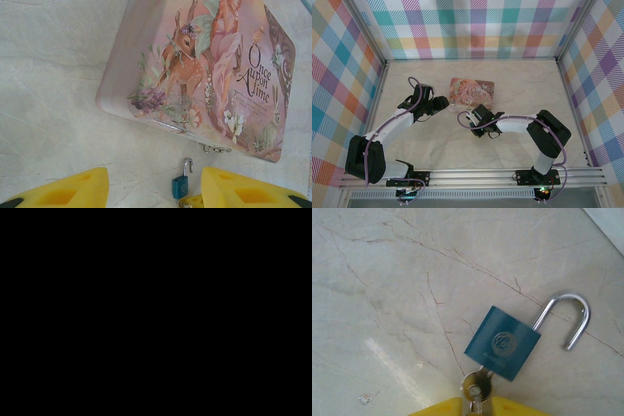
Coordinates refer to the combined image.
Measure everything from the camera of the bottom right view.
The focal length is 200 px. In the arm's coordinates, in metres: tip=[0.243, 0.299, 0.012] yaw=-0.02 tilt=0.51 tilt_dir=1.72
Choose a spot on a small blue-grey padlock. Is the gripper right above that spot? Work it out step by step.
Small blue-grey padlock: pixel (503, 343)
Where the gripper would land: (476, 408)
Error right in the picture: about 0.012 m
Error up in the picture: about 0.030 m
Picture right, in the arm's axes = (cos(yaw), sin(yaw)) = (cos(-0.02), sin(-0.02)) = (1.000, -0.020)
Picture up, in the arm's axes = (-sin(yaw), cos(yaw)) = (0.020, 1.000)
Move = error right * picture right + error up * picture up = 0.012 * (1.000, -0.020) + 0.030 * (0.020, 1.000) = (0.013, 0.030) m
New position = tip + move = (0.243, 0.299) + (0.013, 0.030) = (0.256, 0.329) m
Distance to move = sqrt(0.013^2 + 0.030^2) = 0.033 m
Lined up (within 0.02 m)? 0.033 >= 0.02, so no
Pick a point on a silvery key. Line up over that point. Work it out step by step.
Silvery key: pixel (476, 388)
Where the gripper would land: (476, 408)
Error right in the picture: about 0.000 m
Error up in the picture: about 0.009 m
Picture right, in the arm's axes = (cos(yaw), sin(yaw)) = (cos(-0.02), sin(-0.02)) = (1.000, -0.020)
Picture up, in the arm's axes = (-sin(yaw), cos(yaw)) = (0.020, 1.000)
Move = error right * picture right + error up * picture up = 0.000 * (1.000, -0.020) + 0.009 * (0.020, 1.000) = (0.000, 0.009) m
New position = tip + move = (0.243, 0.299) + (0.000, 0.009) = (0.243, 0.308) m
Distance to move = sqrt(0.000^2 + 0.009^2) = 0.009 m
Lined up to begin with (within 0.02 m)? 0.009 < 0.02, so yes
